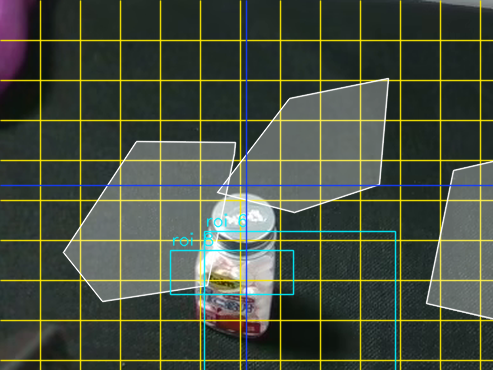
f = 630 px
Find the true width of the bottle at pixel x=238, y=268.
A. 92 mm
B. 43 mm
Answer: B
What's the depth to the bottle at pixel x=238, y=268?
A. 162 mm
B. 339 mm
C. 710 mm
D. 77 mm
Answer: B
